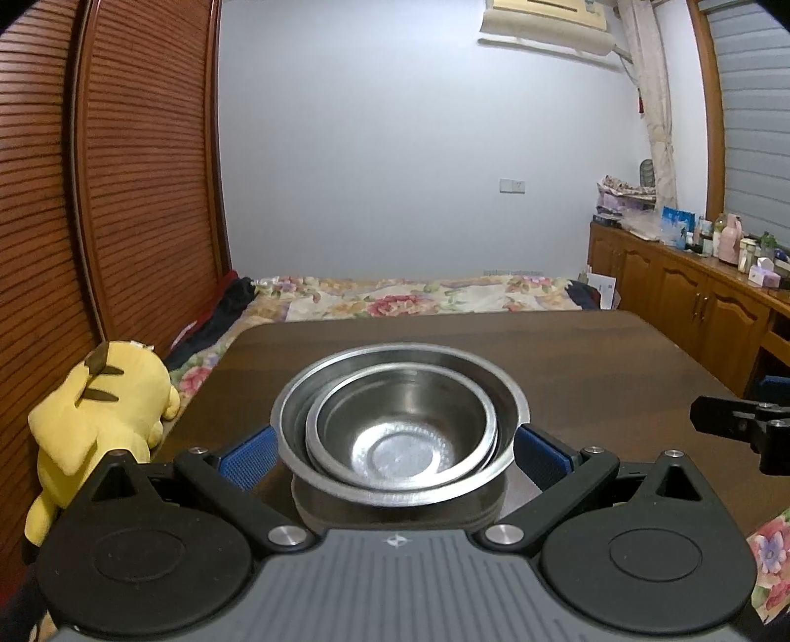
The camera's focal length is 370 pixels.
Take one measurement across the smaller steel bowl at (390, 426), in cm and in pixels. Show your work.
Actual size: about 12.7 cm
Edges: (305, 426), (496, 426)
Apparent size = 496 - 305 = 191 px
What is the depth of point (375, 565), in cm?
5.3
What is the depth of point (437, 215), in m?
2.080
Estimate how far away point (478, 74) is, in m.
1.701
